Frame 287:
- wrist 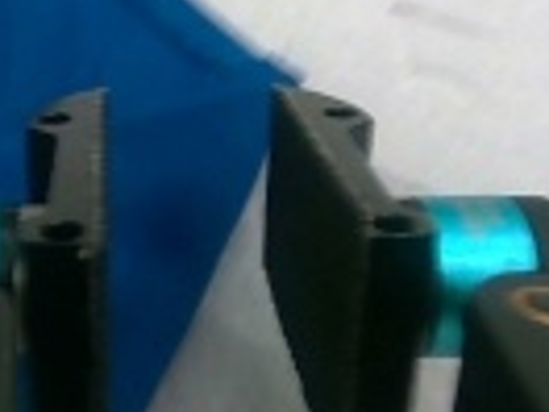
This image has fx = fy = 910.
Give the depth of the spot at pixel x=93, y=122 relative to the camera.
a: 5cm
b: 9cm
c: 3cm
b: 9cm
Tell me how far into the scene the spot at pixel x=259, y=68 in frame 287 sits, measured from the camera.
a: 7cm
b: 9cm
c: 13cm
c: 13cm
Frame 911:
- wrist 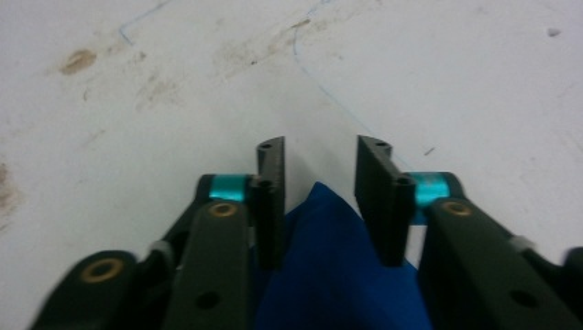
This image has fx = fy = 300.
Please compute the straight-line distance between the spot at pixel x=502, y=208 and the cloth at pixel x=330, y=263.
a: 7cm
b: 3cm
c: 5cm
a: 7cm
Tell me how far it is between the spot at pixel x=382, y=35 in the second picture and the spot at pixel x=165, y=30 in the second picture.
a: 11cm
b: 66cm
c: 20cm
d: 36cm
a: 11cm
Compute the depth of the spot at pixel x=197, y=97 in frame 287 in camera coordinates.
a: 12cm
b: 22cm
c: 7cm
a: 12cm
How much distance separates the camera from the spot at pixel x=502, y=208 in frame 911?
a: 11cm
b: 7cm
a: 11cm
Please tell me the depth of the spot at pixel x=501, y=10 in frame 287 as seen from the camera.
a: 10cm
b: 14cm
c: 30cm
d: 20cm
b: 14cm
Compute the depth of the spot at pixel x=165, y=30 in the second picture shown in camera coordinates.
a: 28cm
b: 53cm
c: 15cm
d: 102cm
c: 15cm
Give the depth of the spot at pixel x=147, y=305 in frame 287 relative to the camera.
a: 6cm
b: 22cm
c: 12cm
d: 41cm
c: 12cm
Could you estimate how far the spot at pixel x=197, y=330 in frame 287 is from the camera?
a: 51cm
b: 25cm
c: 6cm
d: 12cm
d: 12cm
